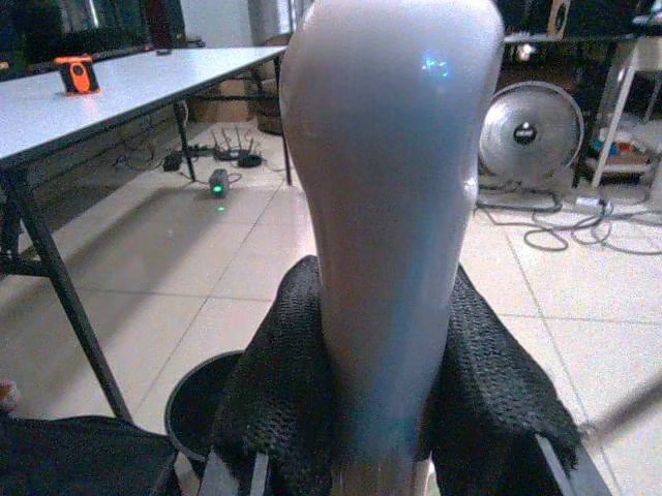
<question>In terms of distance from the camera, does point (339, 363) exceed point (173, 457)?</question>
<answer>No</answer>
